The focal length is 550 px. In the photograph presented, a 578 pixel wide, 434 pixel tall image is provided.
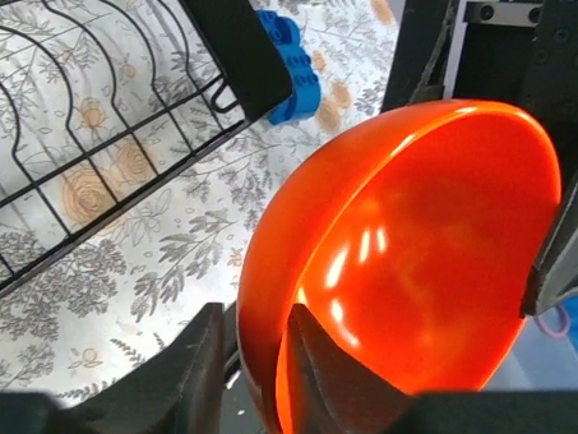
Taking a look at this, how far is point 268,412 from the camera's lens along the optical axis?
0.133 metres

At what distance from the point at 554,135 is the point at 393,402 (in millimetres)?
181

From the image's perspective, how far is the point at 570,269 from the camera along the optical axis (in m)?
0.181

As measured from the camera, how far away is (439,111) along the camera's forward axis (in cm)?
12.9

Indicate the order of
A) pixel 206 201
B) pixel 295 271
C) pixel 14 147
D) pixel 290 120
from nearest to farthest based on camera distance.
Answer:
1. pixel 295 271
2. pixel 14 147
3. pixel 206 201
4. pixel 290 120

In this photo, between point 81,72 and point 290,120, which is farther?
point 290,120

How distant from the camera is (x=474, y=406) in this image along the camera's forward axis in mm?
35

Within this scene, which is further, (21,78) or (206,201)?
(206,201)

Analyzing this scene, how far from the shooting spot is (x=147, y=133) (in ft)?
1.182

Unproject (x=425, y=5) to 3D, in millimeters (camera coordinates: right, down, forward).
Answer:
(56, -88, 233)

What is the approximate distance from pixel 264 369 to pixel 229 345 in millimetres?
248

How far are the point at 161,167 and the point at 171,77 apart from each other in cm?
7.3

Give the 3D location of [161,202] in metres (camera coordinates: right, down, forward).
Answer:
(-0.083, -0.009, 0.353)

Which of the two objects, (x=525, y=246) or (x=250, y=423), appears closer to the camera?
(x=525, y=246)

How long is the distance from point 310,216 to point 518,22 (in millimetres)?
161

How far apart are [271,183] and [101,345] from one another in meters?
0.191

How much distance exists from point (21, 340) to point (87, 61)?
176mm

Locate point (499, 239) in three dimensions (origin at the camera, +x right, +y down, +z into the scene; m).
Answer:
(0.069, 0.007, 0.183)

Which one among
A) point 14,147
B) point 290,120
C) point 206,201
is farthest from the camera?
point 290,120

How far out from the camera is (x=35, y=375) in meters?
0.267

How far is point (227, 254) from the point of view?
382mm

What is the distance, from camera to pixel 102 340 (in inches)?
11.75

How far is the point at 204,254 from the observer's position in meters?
0.368
